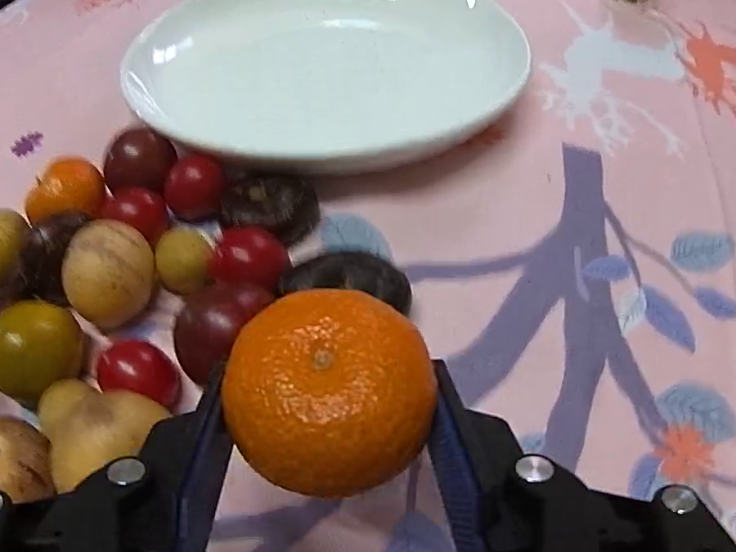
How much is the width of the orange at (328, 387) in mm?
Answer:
About 44 millimeters.
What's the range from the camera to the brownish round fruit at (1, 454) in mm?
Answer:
About 131 millimeters.
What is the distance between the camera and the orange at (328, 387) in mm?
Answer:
About 92 millimeters.
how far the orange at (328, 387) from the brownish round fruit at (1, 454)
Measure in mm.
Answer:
About 124 millimeters.
